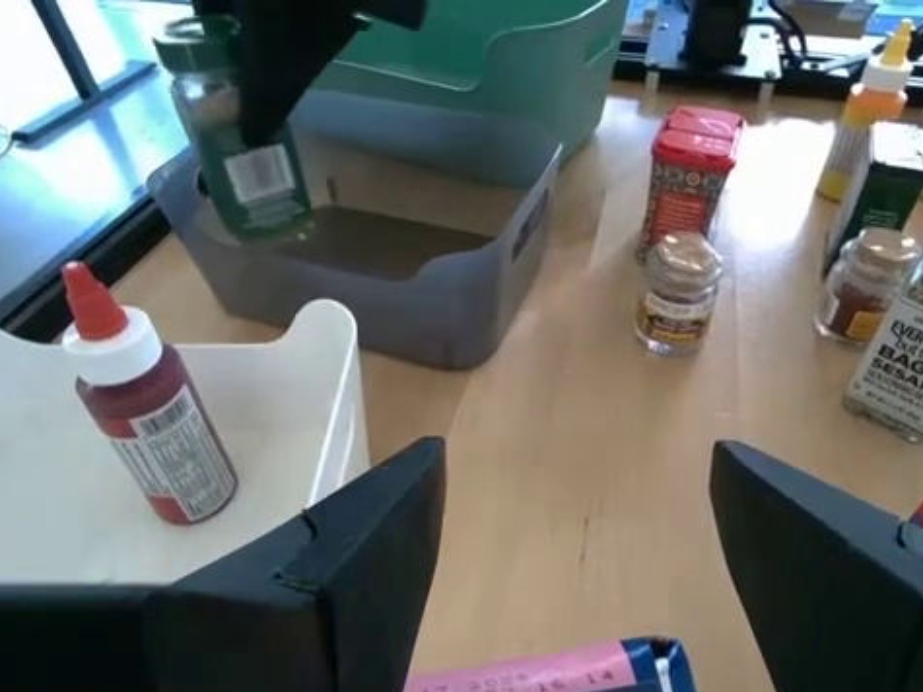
In standard image coordinates, is the x value of the green-capped spice jar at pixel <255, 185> greater than half the image width?
no
In which direction, left or right, would the green-capped spice jar travel across the frame if it were brought toward the middle?
right
Rotate the picture 90 degrees clockwise: which edge, bottom or top, is the small red-capped bottle at pixel <135, 387> now closer to?
top
